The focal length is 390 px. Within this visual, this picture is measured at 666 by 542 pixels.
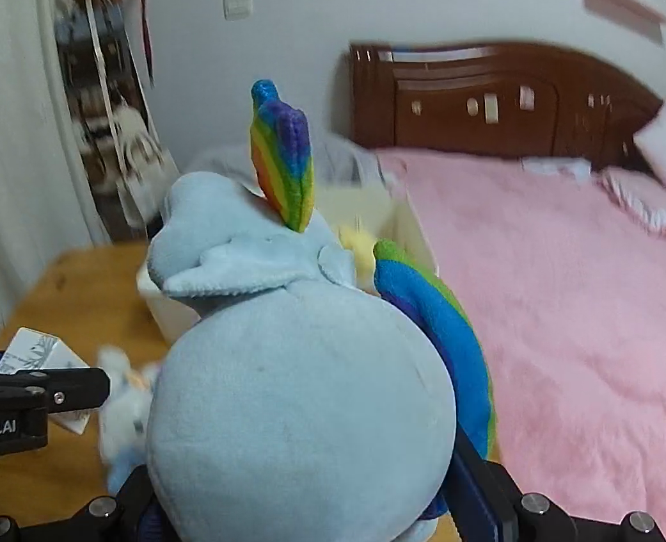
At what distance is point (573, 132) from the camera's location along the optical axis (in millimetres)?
1235

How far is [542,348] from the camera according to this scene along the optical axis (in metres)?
0.566

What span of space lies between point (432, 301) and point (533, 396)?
1.596 feet

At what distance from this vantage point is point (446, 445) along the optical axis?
8.2cm

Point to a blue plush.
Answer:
[302,414]

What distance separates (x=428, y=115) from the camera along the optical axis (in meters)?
1.206

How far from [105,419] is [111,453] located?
1.18 inches

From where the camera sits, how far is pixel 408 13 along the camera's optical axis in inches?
43.57

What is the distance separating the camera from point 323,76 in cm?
122.6

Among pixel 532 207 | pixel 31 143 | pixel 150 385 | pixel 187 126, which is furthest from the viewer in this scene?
pixel 187 126

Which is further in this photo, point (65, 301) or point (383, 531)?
point (65, 301)

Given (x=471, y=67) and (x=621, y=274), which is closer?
(x=621, y=274)

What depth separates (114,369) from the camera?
0.974 ft

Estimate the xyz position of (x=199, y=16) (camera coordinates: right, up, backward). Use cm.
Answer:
(-42.6, 86.2, -106.3)

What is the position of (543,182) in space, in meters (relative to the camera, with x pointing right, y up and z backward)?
(0.685, 0.306, -1.144)

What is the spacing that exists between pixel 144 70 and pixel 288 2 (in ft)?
1.656

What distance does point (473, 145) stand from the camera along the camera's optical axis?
126.1 centimetres

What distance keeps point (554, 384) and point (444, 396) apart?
0.534m
